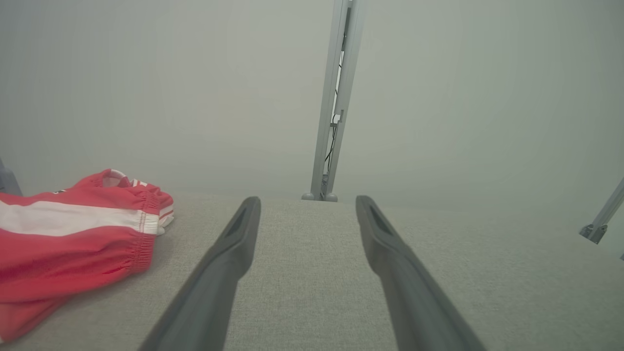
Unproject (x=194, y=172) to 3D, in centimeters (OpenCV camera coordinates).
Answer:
(-34.2, -4.1, 69.3)

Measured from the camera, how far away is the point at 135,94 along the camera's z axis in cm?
59.3

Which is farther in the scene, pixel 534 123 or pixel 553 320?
pixel 534 123

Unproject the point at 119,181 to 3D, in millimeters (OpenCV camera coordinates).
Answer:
(-248, -8, 301)

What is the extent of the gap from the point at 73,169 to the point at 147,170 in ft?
0.721

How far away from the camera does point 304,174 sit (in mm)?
717

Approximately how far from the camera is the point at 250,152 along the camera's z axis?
67.6cm

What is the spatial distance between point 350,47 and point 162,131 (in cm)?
53.8

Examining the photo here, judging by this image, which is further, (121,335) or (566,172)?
(566,172)

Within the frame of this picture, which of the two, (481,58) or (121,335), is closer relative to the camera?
(121,335)

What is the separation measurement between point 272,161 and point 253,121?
12.1 cm

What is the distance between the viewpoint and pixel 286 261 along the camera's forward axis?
0.290 meters

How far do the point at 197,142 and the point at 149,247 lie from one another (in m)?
0.478

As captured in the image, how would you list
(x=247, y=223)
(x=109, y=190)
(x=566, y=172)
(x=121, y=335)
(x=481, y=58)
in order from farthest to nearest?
(x=566, y=172)
(x=481, y=58)
(x=109, y=190)
(x=121, y=335)
(x=247, y=223)

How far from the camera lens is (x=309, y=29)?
0.557m

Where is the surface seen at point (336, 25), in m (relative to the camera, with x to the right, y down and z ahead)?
(0.058, -0.383, 0.559)

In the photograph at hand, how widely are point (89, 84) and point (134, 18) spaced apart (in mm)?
208

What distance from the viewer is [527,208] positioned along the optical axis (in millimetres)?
809

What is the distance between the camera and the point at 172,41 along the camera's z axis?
548 millimetres

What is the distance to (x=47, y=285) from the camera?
0.194 m

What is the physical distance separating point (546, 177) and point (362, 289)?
884 mm

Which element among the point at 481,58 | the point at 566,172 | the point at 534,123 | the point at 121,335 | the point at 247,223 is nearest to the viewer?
the point at 247,223

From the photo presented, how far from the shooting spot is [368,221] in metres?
0.089
